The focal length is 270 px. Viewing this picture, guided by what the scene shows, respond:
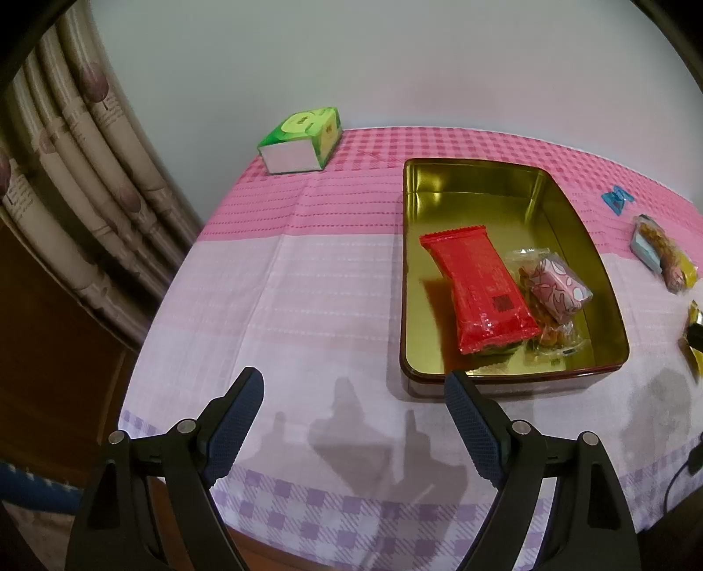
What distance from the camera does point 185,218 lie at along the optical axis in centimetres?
68.8

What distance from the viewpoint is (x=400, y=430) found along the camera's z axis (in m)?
0.17

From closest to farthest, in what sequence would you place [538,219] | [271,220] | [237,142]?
1. [538,219]
2. [271,220]
3. [237,142]

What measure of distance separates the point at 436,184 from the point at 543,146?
0.30 m

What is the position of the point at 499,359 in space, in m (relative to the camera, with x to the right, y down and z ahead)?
(0.112, 0.048, 0.181)

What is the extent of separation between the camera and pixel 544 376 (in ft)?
0.41

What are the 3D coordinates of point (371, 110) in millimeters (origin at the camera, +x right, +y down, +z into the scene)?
(36, -348, 414)

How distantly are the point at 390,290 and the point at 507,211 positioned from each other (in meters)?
0.18

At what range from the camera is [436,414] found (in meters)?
0.17

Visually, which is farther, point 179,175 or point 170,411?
point 179,175

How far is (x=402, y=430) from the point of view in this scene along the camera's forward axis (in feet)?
0.55

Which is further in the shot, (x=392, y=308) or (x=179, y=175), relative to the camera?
(x=179, y=175)

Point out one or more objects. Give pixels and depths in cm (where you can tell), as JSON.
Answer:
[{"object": "gold tin", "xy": [611, 325]}, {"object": "red packet", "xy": [477, 288], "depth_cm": 17.4}, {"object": "patterned curtain", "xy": [79, 167]}, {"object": "pink patterned packet", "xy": [558, 288], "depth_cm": 15.0}, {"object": "small blue wrapper", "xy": [617, 200]}, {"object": "gold wrapper", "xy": [694, 338]}]

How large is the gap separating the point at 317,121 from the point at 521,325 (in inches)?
15.36

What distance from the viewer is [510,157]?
1.088ft

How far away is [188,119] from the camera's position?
0.45 metres

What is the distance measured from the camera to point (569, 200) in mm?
265

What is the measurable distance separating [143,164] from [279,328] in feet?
2.23
